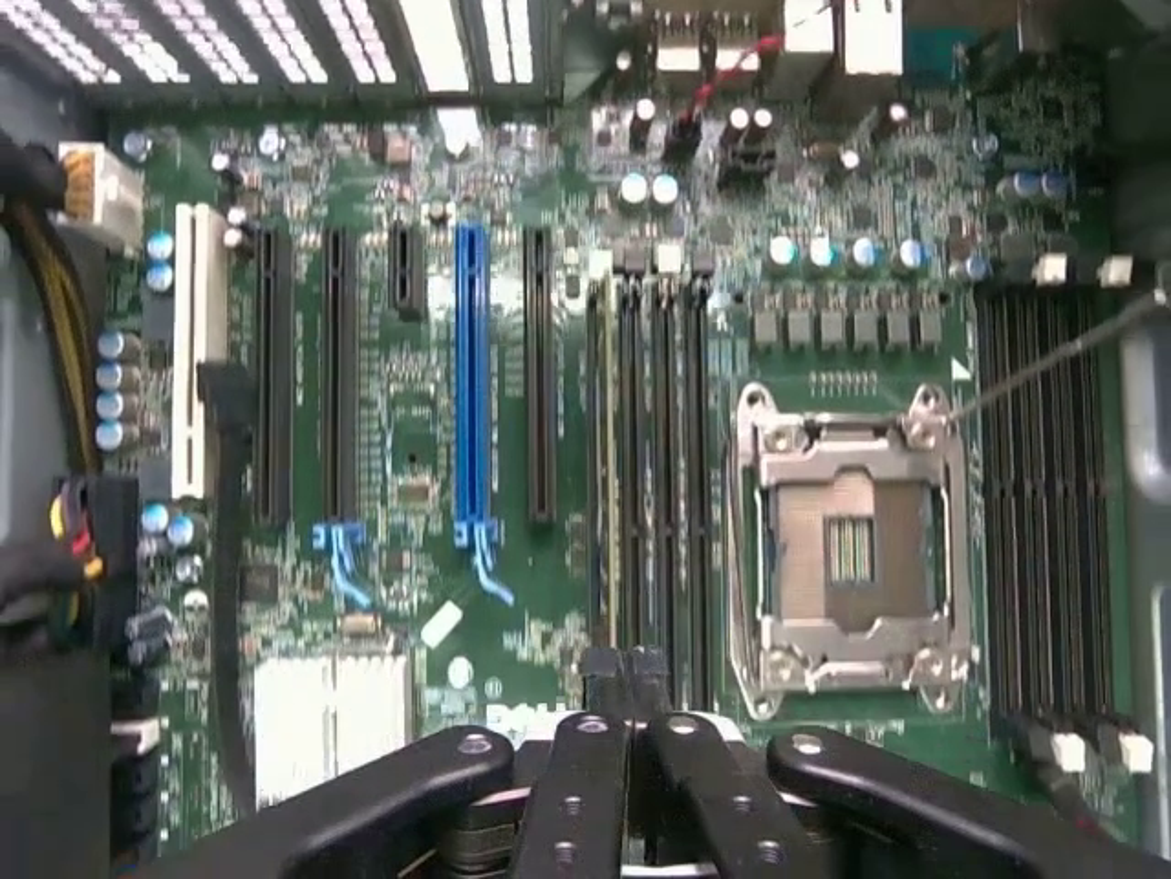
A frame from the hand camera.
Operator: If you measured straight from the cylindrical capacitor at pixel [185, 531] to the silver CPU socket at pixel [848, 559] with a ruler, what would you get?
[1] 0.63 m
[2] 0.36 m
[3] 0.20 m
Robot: 3
